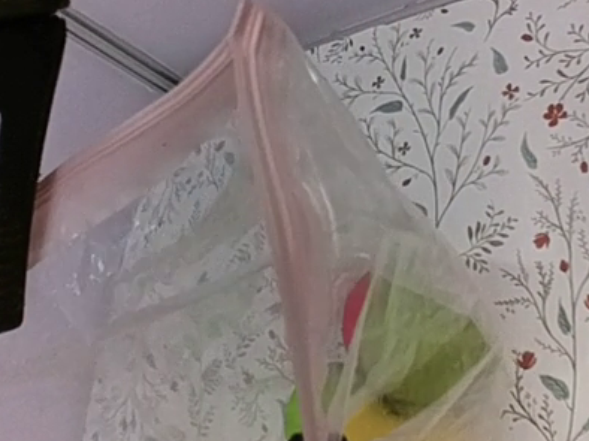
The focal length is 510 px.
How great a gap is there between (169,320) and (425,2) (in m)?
0.44

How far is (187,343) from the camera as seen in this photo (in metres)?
0.53

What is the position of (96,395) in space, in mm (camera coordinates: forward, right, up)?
(621, -264, -234)

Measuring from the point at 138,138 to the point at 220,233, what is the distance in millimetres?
436

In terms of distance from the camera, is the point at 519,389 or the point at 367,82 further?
the point at 367,82

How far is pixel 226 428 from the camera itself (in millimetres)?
446

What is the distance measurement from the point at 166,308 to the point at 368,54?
1.162 feet

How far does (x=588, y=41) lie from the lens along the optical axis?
335mm

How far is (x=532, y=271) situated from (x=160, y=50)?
60.8 cm

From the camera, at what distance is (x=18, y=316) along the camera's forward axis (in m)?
0.12

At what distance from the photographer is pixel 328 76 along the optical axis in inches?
20.73

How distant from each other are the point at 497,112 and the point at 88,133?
551mm

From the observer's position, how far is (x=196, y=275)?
0.55m

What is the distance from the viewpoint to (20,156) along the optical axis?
0.315ft

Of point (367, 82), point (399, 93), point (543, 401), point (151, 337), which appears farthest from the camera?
point (151, 337)

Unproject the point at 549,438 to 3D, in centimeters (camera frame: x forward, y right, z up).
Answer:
(26.7, 15.4, -13.6)

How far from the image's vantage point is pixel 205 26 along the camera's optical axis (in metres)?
0.65

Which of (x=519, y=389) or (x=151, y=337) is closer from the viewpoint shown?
(x=519, y=389)

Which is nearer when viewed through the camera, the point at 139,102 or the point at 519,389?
the point at 519,389

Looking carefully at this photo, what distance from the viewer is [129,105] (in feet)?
2.42

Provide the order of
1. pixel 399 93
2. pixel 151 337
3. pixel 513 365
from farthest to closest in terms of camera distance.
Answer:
pixel 151 337
pixel 399 93
pixel 513 365

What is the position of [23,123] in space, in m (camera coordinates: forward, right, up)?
(0.092, -0.055, 0.019)

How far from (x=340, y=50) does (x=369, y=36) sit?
1.52 inches
